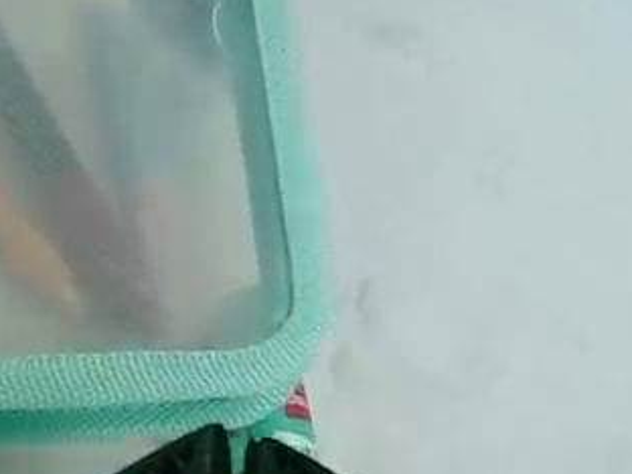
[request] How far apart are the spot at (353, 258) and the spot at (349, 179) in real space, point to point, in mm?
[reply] 27
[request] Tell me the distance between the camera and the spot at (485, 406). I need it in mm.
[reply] 237
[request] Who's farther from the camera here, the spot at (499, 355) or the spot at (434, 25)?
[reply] spot at (434, 25)
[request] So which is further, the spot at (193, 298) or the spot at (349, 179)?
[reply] spot at (349, 179)
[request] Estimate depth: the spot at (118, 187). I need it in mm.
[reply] 231
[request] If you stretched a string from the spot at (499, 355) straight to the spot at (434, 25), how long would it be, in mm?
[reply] 123
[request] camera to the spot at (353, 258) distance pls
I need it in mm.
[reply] 248
